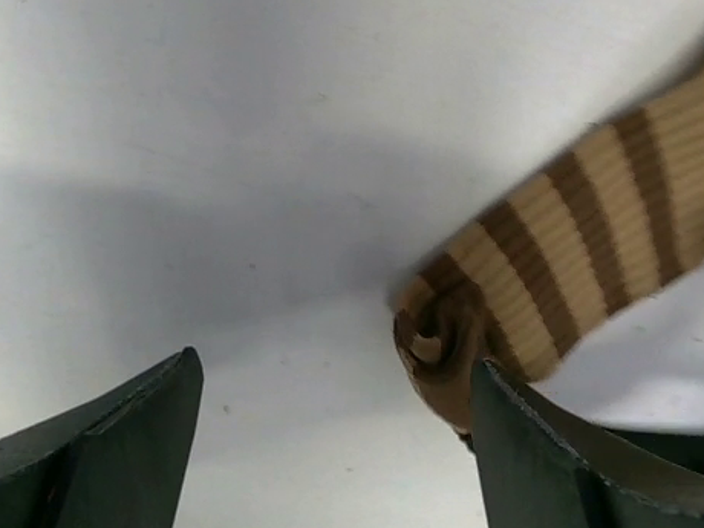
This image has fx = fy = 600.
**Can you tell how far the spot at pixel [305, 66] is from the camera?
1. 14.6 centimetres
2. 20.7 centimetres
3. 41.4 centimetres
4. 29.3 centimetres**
1

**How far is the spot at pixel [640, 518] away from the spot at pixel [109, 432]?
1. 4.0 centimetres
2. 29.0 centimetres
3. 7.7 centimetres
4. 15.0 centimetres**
3

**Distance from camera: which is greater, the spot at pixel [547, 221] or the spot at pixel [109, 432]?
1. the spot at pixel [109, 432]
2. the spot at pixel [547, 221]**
2

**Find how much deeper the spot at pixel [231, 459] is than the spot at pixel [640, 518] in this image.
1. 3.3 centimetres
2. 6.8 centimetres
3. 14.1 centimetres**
3

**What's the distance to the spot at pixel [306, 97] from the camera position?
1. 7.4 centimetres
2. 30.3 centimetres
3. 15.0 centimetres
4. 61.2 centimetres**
3

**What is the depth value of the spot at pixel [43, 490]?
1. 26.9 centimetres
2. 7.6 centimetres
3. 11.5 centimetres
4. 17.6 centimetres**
2

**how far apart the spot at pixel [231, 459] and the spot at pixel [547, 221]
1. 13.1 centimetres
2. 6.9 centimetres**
1

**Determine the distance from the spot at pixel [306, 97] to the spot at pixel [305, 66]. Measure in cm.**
0.7 centimetres

